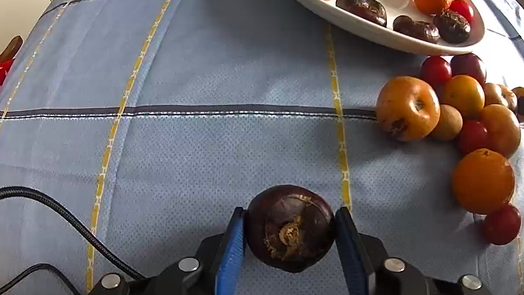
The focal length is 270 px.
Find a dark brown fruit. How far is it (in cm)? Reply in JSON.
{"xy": [290, 228], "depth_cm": 10.5}
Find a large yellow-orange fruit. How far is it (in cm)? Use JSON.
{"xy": [407, 109], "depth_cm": 15.1}
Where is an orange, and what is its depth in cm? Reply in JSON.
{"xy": [484, 175], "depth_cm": 13.2}
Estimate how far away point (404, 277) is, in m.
0.068
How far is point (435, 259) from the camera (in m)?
0.143
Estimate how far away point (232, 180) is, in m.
0.153
